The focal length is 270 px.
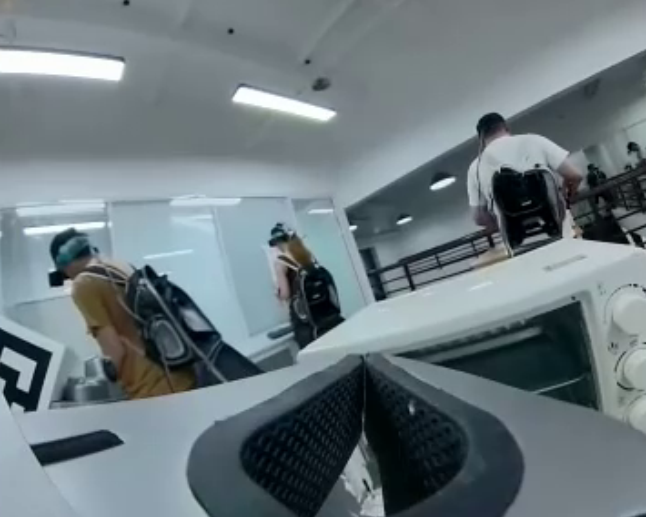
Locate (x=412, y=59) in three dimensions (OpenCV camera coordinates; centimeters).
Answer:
(109.6, -256.7, 286.5)

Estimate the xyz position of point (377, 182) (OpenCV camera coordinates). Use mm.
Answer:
(791, -1105, 3859)

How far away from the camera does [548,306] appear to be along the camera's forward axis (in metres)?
0.210

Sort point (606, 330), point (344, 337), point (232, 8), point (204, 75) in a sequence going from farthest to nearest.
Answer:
point (204, 75), point (232, 8), point (344, 337), point (606, 330)

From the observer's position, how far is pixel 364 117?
3683mm

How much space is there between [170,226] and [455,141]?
3.472 meters

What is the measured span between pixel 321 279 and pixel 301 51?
8.954ft

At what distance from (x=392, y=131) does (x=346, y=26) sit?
4.985 feet

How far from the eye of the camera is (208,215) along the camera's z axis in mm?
3113

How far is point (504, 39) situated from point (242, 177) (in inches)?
145.09

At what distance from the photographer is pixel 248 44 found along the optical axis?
249.3 cm

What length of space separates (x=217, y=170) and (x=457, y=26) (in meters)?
3.476

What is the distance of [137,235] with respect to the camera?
2.612m

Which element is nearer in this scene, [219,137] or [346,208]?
[219,137]

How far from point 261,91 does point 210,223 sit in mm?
1575

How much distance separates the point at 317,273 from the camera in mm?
1989

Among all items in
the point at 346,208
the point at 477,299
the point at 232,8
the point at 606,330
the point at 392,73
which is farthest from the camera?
the point at 346,208

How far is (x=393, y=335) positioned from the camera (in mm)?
292

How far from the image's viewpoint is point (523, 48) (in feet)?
6.715

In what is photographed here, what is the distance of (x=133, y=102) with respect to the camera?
261.5cm

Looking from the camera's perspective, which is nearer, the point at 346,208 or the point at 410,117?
the point at 410,117

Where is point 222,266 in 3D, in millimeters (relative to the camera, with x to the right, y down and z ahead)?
(-1123, 104, 3067)
